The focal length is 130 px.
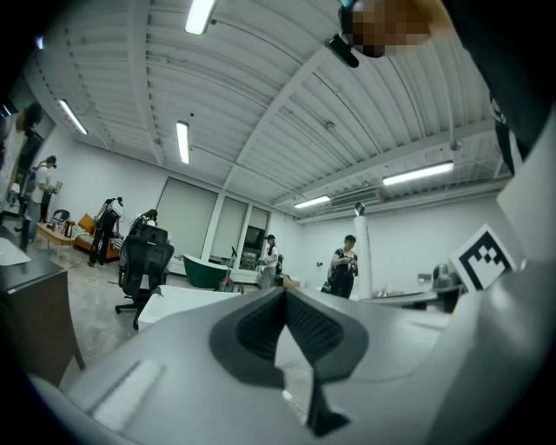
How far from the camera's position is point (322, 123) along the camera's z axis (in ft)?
4.923

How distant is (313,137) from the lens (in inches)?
69.65

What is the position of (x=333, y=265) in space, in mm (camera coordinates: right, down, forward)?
(862, 701, 2005)

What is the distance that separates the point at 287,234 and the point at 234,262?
6.921 ft

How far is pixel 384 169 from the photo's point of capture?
196.5cm

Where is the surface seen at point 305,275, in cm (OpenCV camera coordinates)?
(87.5, 184.8, 439.7)

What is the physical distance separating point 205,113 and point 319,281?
4.849 m

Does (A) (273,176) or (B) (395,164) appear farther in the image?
(A) (273,176)

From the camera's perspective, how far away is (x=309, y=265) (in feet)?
14.340

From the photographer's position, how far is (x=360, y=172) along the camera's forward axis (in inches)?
78.78

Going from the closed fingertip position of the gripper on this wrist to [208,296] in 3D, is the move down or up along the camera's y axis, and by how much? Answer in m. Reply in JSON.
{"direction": "down", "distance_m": 0.726}

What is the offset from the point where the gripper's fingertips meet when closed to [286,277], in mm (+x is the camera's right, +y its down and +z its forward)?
(140, 1381, 3153)

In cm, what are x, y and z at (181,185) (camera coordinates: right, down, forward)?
(-281.6, -106.0, 311.0)

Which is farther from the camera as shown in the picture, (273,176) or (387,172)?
(273,176)

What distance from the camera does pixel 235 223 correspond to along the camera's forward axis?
12.961ft

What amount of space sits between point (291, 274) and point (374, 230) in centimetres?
318.2

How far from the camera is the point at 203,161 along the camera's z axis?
2691 millimetres

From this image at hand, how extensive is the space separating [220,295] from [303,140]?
2.446 m

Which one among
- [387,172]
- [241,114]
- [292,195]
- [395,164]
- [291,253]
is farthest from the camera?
[291,253]

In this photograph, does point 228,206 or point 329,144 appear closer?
point 329,144

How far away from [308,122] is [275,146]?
734 millimetres

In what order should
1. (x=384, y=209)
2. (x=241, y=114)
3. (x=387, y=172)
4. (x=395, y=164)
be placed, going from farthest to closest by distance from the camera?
1. (x=384, y=209)
2. (x=387, y=172)
3. (x=395, y=164)
4. (x=241, y=114)

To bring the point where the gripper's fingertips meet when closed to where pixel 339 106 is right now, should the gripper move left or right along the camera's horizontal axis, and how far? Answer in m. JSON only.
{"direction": "right", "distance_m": 0.704}

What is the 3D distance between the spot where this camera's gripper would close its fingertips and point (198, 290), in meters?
1.613

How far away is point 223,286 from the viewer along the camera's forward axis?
2232 mm

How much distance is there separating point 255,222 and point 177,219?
2.379 m

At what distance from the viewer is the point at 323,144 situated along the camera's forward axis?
6.090 ft
